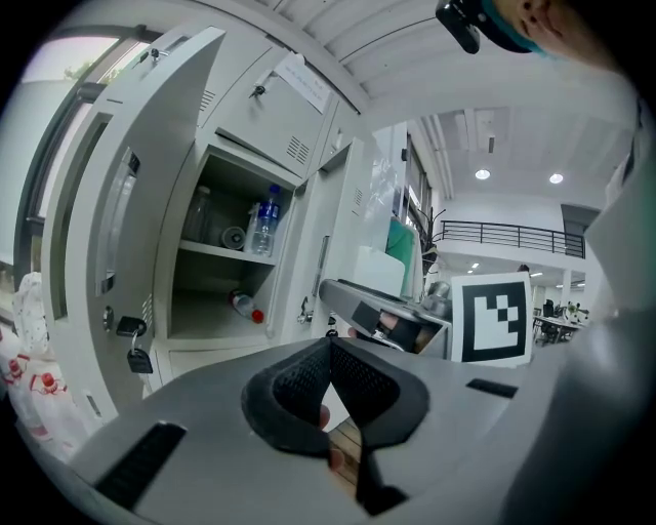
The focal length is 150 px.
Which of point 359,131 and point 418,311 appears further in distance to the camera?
point 359,131

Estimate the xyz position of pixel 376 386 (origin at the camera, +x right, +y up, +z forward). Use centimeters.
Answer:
(2.4, -6.3, 6.4)

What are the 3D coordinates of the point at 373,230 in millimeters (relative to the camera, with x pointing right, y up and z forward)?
(254, 179, 860)

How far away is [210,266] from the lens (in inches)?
20.79

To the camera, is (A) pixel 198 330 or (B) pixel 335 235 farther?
(A) pixel 198 330

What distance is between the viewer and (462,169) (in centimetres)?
362.2

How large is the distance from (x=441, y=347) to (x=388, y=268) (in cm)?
72.2

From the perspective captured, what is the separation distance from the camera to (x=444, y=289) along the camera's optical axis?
0.129 meters

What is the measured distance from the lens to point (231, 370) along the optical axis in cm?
6.1

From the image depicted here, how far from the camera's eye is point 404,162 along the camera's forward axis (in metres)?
2.032

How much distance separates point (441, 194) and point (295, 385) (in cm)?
723.5

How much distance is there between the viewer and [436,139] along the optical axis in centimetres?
299.9

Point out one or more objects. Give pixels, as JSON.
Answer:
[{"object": "padlock", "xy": [136, 353]}]

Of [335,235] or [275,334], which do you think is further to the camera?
[275,334]

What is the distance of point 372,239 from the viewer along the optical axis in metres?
0.863

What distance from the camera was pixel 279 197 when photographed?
475 mm

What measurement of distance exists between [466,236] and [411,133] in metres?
4.238

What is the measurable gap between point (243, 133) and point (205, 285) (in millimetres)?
553
